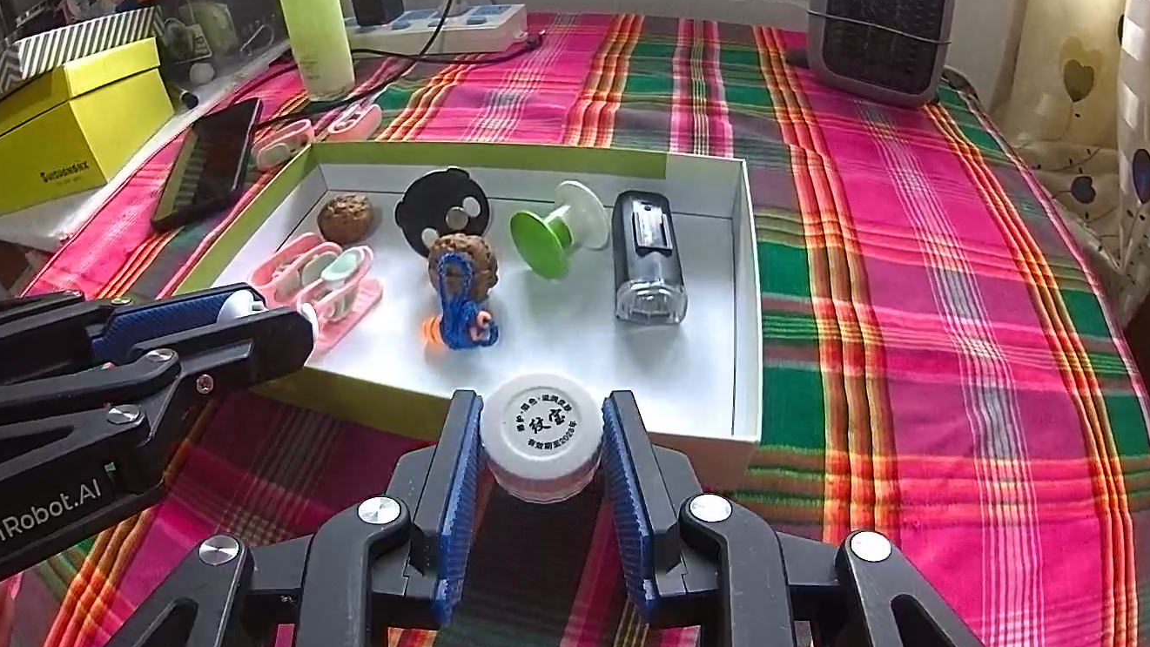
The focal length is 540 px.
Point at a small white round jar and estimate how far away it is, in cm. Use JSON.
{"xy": [539, 445], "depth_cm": 10.7}
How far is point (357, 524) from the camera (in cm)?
7.4
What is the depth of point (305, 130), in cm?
34.9
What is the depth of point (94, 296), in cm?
26.8
